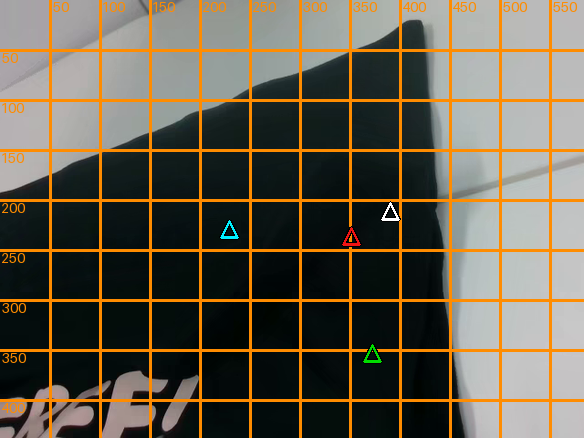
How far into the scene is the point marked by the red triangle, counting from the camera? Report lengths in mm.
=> 317 mm.
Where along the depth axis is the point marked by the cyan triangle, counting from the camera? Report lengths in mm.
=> 410 mm.
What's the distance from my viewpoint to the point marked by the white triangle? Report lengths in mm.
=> 314 mm.
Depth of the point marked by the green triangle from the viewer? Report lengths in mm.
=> 277 mm.
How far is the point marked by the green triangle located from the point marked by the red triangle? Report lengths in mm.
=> 70 mm.
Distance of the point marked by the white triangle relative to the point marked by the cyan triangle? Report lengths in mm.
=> 141 mm.
